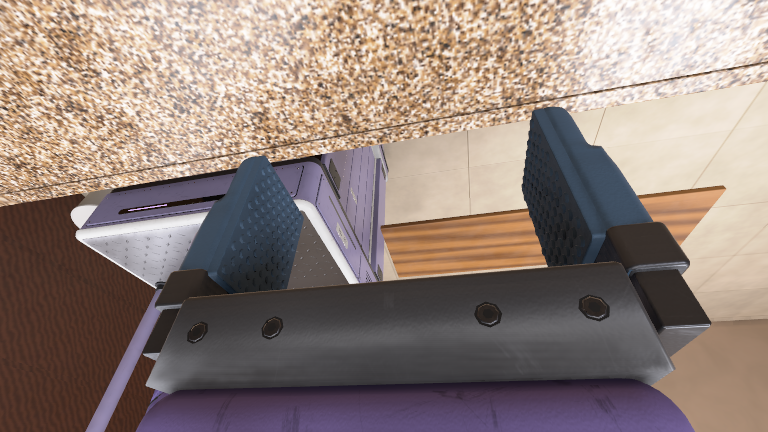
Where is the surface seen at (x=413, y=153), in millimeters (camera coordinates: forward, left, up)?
(1744, -156, 330)

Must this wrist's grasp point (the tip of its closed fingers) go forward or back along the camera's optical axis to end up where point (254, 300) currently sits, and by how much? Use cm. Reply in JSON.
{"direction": "back", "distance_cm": 5.6}

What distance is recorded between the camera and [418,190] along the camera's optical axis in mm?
1960

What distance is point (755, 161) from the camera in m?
1.733

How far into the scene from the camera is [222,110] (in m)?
0.524

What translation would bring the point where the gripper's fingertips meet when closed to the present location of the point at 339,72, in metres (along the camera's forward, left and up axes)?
(0.342, 0.069, 0.188)

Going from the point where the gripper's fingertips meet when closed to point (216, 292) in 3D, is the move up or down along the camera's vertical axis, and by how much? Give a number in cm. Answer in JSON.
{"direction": "down", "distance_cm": 3.9}

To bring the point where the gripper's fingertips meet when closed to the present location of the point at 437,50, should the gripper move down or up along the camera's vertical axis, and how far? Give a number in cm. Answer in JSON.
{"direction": "up", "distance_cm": 20.6}

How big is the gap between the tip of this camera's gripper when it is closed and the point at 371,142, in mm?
444

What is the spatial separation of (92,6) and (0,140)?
37.6cm

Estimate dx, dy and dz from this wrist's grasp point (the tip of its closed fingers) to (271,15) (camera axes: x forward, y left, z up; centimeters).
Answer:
(28.6, 14.8, 23.6)

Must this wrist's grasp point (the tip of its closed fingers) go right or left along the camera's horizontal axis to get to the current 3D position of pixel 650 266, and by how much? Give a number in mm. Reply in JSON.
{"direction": "right", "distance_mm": 47}

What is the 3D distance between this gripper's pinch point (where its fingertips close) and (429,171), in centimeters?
174.4

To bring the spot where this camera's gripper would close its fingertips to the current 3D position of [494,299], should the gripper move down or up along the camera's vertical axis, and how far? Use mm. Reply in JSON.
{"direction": "down", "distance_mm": 33}

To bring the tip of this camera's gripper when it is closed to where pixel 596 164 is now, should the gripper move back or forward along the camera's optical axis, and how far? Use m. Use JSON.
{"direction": "back", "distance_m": 0.044}

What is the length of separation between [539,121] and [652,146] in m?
2.073

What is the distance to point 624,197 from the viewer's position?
0.254 ft

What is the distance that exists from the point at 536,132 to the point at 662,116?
6.407 ft

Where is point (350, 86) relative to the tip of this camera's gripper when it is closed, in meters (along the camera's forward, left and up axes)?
(0.358, 0.055, 0.174)

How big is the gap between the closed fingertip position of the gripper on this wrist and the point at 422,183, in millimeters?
1806
